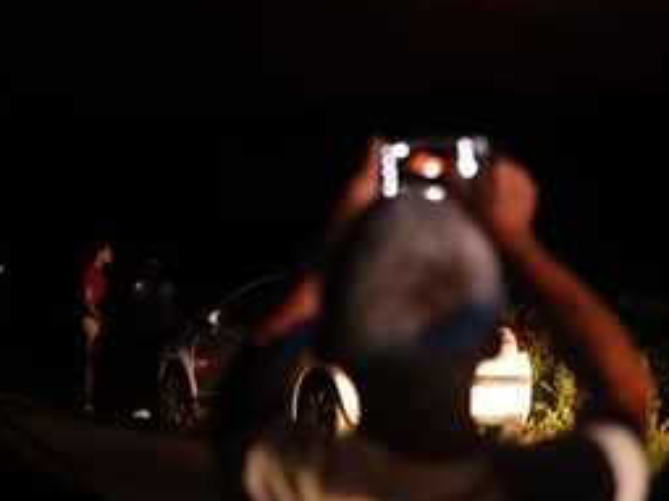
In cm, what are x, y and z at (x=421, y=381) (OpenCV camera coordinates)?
(11, 17, 288)

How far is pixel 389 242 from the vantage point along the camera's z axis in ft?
9.51

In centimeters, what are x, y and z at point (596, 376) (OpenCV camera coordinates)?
(38, 18, 321)

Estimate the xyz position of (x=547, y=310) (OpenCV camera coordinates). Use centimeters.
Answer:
(32, 9, 330)

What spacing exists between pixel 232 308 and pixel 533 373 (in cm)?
338

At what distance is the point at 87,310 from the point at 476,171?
20.5m

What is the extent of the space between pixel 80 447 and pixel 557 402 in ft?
13.7

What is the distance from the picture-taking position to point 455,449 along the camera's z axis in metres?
2.91

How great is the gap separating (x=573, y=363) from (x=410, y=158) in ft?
1.89

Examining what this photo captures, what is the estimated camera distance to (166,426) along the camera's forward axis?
21059 millimetres

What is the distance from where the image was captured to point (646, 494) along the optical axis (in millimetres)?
2981

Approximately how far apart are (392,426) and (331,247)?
1.11ft

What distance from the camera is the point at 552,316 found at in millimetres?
3297

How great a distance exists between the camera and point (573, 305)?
3256 millimetres

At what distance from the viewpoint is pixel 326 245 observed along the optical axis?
3.29 meters

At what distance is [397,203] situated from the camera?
116 inches

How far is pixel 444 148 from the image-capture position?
12.2 ft
